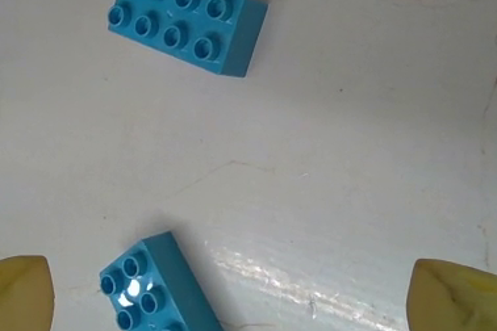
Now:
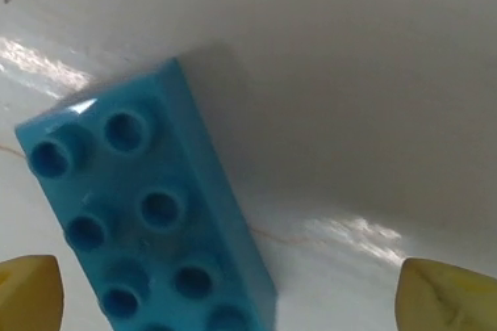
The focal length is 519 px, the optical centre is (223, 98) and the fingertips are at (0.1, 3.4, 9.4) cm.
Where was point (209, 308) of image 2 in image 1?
out of view
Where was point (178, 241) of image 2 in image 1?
[157, 318]
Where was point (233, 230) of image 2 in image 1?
[192, 313]
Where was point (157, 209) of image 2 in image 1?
[147, 302]
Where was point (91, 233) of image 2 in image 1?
[126, 320]
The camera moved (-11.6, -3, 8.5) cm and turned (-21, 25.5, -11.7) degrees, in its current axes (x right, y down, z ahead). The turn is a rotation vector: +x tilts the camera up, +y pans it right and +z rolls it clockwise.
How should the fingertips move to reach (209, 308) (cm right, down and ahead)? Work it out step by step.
Same point in image 1: out of view, so can't triangulate
Depth ≈ 10.5 cm
Right of the camera = (x - centre x) × depth / focal length = (209 - 223) × 10.5 / 519 = -0.3 cm
Down from the camera = (y - centre y) × depth / focal length = (308 - 98) × 10.5 / 519 = 4.2 cm
From the fingertips = (right, down, depth) - fingertips = (-0.3, 4.2, 10.5) - (0.1, 3.4, 9.4) = (-0.4, 0.8, 1.1) cm
If I closed now, would that point be between the fingertips? maybe
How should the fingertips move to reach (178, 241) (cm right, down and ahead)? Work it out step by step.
Same point in image 1: (157, 318)
Lens distortion: small
Corrected for the turn = (157, 318) rotated by (21, -25.5, 11.7) degrees = (-125, 90)
Parallax in x = -125 - 178 = -303 px
Pixels from centre = -125 - 223 = -348 px
Depth = (focal length × move right - pixels from centre × move ahead) / parallax = (519 × (-11.6) - (-348) × 8.5) / (-303) = (-6020.4 - (-2958)) / (-303) = -3062.4 / (-303) = 10.1 cm
Right of the camera = (x - centre x) × depth / focal length = (178 - 223) × 10.1 / 519 = -0.9 cm
Down from the camera = (y - centre y) × depth / focal length = (241 - 98) × 10.1 / 519 = 2.8 cm
From the fingertips = (right, down, depth) - fingertips = (-0.9, 2.8, 10.1) - (0.1, 3.4, 9.4) = (-1.0, -0.6, 0.7) cm
If I closed now, would that point be between the fingertips? maybe
